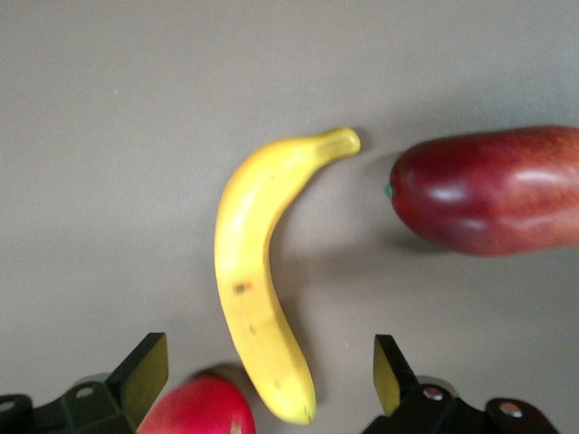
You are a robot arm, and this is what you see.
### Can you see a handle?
No

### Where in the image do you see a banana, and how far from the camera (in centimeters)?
<253, 271>, 21 cm

